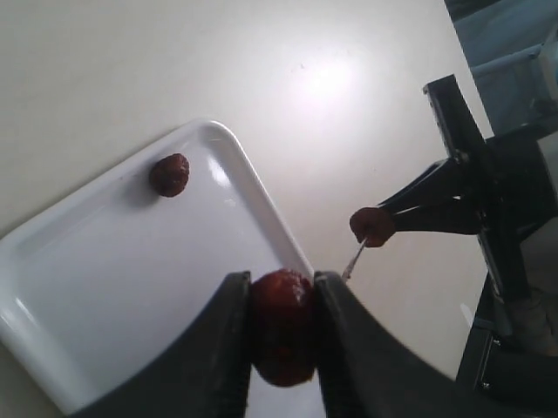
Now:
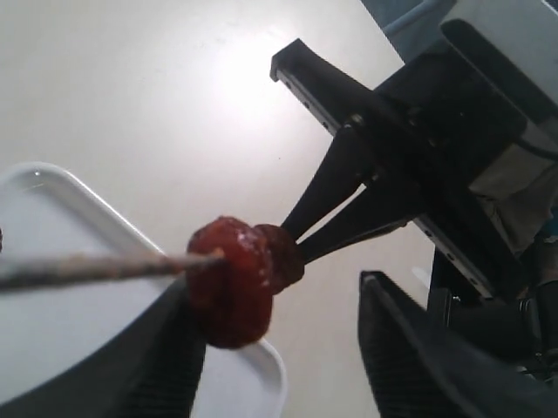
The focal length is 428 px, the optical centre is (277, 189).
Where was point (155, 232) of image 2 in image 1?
[278, 203]
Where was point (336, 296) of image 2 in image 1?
[398, 306]
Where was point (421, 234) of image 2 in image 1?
[472, 274]
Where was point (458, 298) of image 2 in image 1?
[498, 342]
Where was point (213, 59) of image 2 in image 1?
[341, 68]
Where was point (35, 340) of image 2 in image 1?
[189, 264]
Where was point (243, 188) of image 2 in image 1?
[345, 187]
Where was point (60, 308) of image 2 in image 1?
[208, 244]
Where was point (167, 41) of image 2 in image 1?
[312, 43]
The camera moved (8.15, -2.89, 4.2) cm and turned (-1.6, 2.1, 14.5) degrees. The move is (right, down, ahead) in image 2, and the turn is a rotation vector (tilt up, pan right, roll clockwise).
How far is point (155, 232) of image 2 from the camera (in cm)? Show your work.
In image 1: (278, 203)
Lens distortion: small
Without the rotation = (278, 203) rotated by (1.6, -2.1, -14.5) degrees = (264, 192)
Disparity in x = 264 - 155 = 109 px
Pixels from centre = 264 - 277 = -13 px
Depth = (focal length * move right - pixels from centre * move ahead) / disparity = (428 * 8.15 - (-13) * 4.2) / 109 = (3488.2 - (-54.6)) / 109 = 3542.8 / 109 = 32.5 cm
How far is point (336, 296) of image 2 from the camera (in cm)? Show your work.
In image 1: (398, 306)
Lens distortion: small
Without the rotation = (398, 306) rotated by (1.6, -2.1, -14.5) degrees = (404, 261)
Disparity in x = 404 - 336 = 68 px
Pixels from centre = 404 - 277 = 127 px
Depth = (focal length * move right - pixels from centre * move ahead) / disparity = (428 * 8.15 - 127 * 4.2) / 68 = (3488.2 - 533.4) / 68 = 2954.8 / 68 = 43.5 cm
